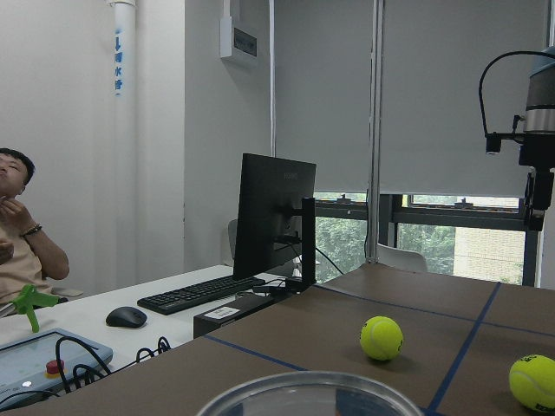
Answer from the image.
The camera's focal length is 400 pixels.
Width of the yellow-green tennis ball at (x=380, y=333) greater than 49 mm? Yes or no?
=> yes
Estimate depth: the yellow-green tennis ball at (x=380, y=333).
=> 632 mm
